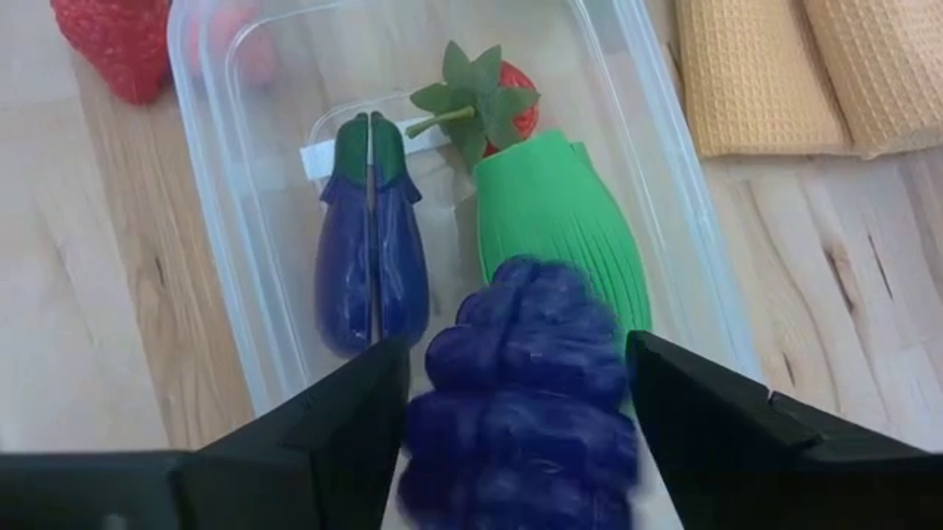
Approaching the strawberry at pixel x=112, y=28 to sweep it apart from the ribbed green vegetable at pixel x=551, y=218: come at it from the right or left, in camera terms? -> right
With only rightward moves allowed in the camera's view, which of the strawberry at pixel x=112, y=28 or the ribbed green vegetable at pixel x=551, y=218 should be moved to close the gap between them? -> the strawberry
